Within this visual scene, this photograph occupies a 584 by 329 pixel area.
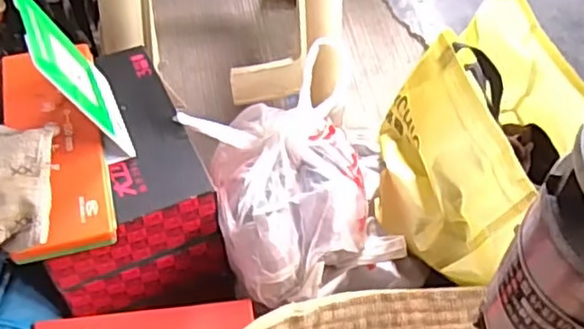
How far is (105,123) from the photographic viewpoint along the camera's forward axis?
0.601 m

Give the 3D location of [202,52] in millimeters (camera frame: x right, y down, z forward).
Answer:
(-137, -172, 1020)

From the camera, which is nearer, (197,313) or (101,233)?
(101,233)

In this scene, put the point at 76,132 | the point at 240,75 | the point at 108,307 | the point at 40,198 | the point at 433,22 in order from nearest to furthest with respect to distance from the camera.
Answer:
the point at 40,198 < the point at 76,132 < the point at 108,307 < the point at 240,75 < the point at 433,22

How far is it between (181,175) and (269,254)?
115mm

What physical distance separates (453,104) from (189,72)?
450 millimetres

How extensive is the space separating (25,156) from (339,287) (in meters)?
0.334

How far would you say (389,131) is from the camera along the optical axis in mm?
809

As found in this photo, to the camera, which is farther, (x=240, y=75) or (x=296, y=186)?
(x=240, y=75)

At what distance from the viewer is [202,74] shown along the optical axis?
99.2 centimetres

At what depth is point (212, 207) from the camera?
2.099 feet

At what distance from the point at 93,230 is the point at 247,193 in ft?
0.516

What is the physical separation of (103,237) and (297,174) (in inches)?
8.35

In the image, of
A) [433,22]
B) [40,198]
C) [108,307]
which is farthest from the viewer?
[433,22]

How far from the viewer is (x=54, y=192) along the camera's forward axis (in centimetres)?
57.9

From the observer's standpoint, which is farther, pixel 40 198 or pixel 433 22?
pixel 433 22

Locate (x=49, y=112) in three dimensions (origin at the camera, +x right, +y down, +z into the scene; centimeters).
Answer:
(-23.0, -4.9, 63.1)

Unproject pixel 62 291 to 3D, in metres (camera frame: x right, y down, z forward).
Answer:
(-0.221, 0.122, 0.634)

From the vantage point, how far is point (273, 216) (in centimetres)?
64.3

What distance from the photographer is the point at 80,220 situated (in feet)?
1.848

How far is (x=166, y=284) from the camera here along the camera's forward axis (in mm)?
699

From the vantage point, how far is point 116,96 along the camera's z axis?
0.678m

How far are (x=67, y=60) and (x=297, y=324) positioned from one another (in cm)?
32.0
